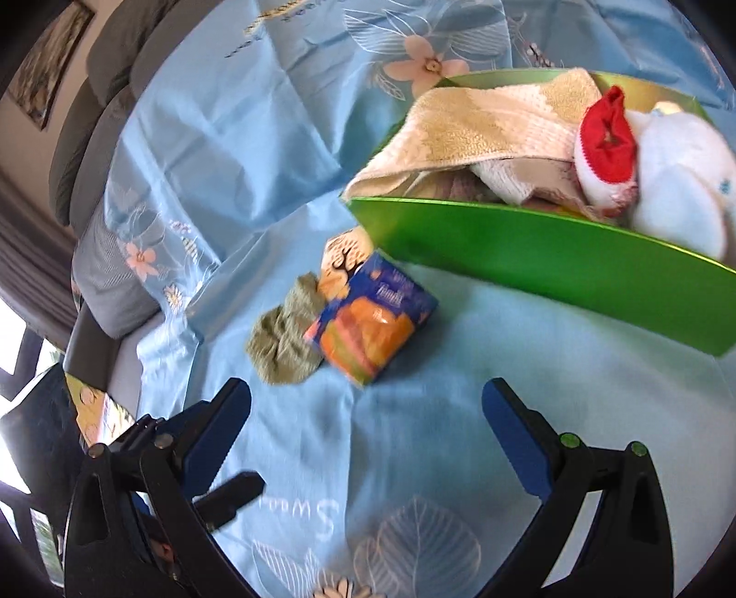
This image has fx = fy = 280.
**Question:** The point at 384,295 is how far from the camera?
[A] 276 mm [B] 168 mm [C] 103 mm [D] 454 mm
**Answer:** [B] 168 mm

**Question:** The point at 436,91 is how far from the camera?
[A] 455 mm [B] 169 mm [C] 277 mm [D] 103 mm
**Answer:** [B] 169 mm

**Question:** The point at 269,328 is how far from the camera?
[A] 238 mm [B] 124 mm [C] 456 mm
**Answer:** [A] 238 mm

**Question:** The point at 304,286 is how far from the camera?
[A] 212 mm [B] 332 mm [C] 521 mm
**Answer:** [A] 212 mm

